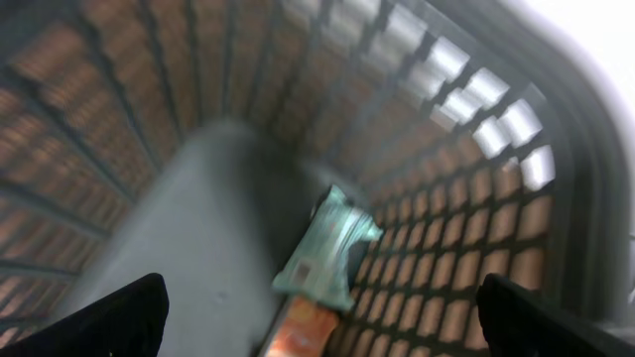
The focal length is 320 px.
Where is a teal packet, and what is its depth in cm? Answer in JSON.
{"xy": [312, 277], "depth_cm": 32.5}
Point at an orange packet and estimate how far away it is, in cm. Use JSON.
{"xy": [310, 322], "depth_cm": 31.1}
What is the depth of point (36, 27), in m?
0.12
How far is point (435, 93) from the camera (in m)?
0.24
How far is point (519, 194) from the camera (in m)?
0.22
